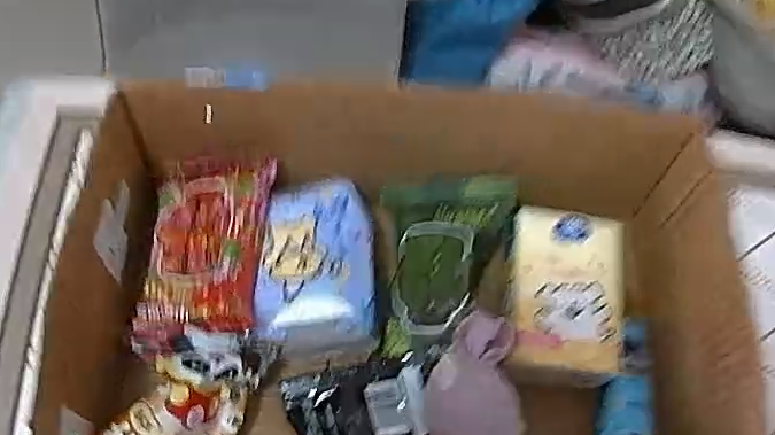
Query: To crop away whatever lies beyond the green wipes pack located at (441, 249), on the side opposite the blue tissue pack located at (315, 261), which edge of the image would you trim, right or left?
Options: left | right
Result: right
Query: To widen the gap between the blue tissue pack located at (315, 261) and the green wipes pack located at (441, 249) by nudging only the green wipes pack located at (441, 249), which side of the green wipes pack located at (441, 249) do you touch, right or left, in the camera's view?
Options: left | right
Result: left
